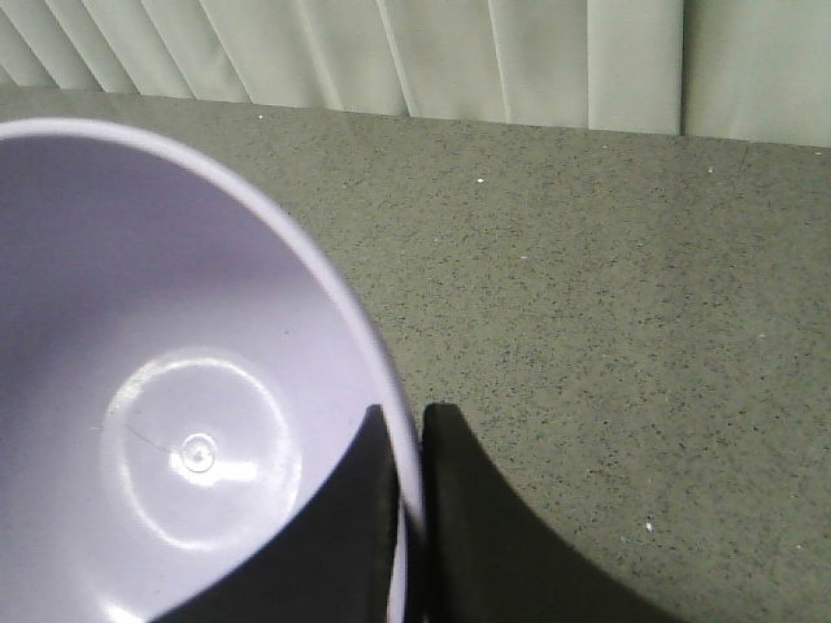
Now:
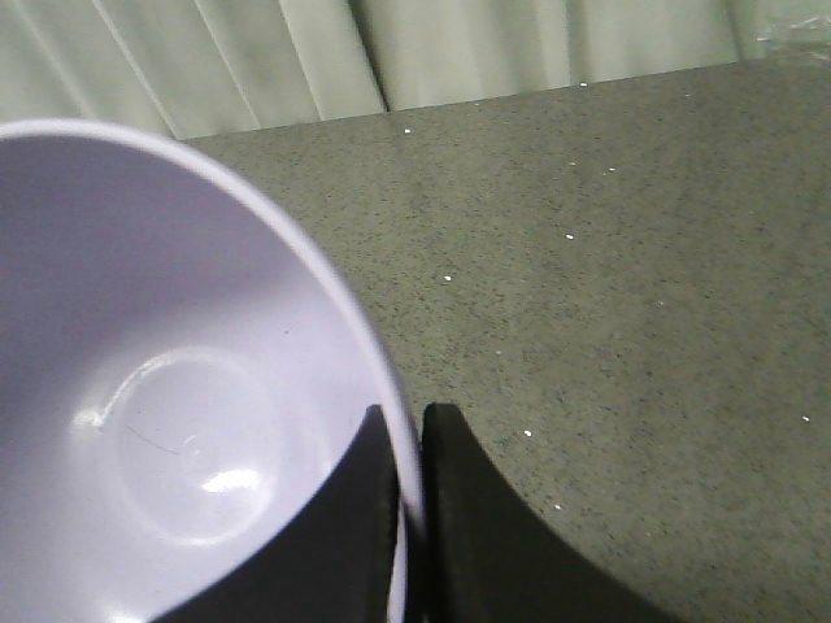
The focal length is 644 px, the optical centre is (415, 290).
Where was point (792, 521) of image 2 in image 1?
out of view
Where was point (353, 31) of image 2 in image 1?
[679, 33]
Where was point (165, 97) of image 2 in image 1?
[413, 70]
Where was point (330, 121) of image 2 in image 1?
[604, 133]
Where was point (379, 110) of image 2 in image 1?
[674, 132]
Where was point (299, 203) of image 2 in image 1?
[555, 241]
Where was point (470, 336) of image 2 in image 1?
[804, 536]
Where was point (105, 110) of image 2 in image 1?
[343, 71]
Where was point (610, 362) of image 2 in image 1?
out of view
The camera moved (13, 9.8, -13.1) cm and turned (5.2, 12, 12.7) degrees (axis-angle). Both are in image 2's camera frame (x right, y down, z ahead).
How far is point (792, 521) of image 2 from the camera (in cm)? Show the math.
In image 1: out of view, so can't triangulate
Depth ≈ 39.0 cm
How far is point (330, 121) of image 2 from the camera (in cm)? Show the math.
In image 1: (604, 133)
Lens distortion: small
Without the rotation = (604, 133) rotated by (-5.2, -12, -12.7) degrees = (432, 176)
Shift in x = 432 − 330 = 102 px
Pixels from centre = 432 − 415 = 17 px
Depth = (focal length × move right − pixels from centre × move ahead) / shift = (644 × 13 − 17 × (-13.1)) / 102 = (8372 − (-222.7)) / 102 = 8594.7 / 102 = 84.3 cm
